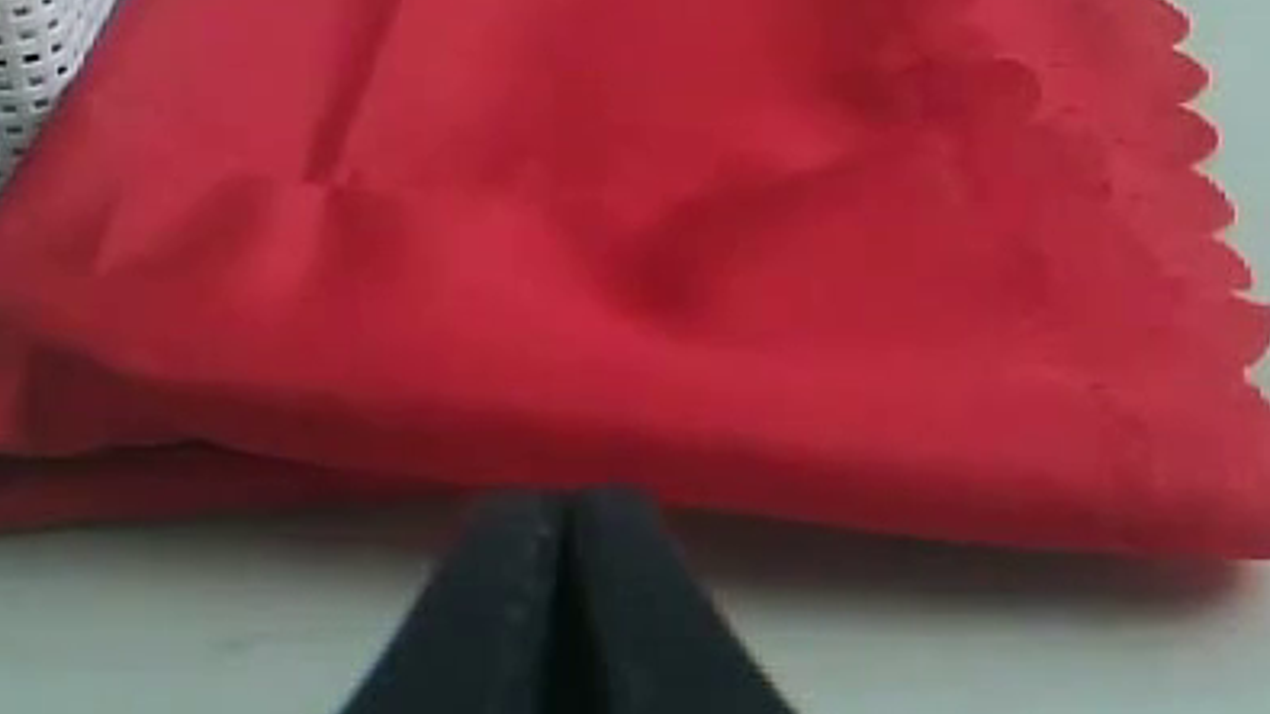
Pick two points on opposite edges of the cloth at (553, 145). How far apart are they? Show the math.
Real size: about 33.5 cm
Edges: (39, 137), (1203, 156)
Size in pixels = sqrt((1203 - 39)^2 + (156 - 137)^2) = 1164 px
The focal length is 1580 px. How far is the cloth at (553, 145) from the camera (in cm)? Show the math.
Depth = focal length * real size / size in pixels = 1580 * 33.5 / 1164 = 45.5 cm
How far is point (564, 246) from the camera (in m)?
0.425
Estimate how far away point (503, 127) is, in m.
0.483
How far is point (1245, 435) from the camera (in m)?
0.334
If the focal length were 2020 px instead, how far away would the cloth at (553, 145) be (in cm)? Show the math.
Depth = focal length * real size / size in pixels = 2020 * 33.5 / 1164 = 58.1 cm
